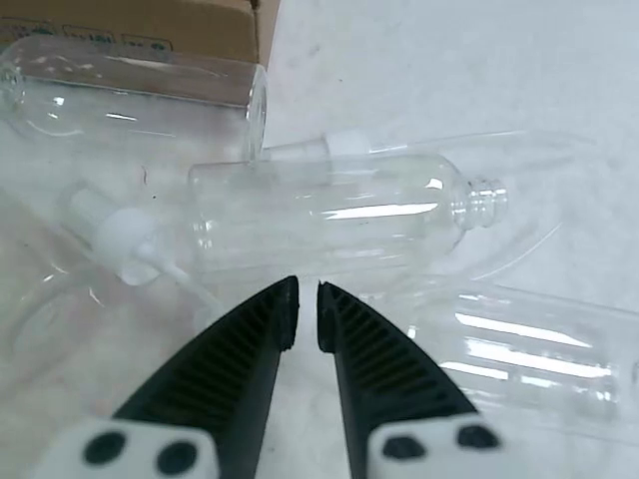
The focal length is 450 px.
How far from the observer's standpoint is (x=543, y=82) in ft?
0.844

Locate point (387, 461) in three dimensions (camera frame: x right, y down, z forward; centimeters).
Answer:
(0.9, 3.4, 7.0)

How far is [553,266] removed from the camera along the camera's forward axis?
206 millimetres

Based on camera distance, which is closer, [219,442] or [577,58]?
[219,442]

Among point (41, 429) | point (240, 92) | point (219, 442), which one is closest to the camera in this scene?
point (219, 442)

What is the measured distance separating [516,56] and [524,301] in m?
0.151

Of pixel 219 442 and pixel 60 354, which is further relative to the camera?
pixel 60 354

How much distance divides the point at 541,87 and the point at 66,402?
27.5cm

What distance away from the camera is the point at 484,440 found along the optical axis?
74 millimetres

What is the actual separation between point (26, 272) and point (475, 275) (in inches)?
7.30

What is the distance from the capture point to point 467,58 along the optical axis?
0.845 feet

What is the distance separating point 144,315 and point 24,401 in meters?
0.049

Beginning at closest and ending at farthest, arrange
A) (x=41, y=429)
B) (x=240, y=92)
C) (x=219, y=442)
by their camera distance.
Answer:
(x=219, y=442), (x=41, y=429), (x=240, y=92)

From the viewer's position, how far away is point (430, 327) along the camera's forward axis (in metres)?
0.190

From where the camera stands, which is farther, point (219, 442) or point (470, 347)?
point (470, 347)

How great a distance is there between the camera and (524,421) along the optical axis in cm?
17.8

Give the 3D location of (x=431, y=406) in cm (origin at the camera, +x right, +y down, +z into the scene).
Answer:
(1.9, 3.1, 8.4)

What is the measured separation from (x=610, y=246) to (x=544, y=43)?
0.133 meters

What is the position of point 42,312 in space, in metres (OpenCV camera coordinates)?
(-0.110, 0.028, 0.174)

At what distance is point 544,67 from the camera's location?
0.860 feet

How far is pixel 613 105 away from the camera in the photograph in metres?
0.259

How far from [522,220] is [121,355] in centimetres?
18.4

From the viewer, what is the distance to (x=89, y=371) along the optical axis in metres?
0.169
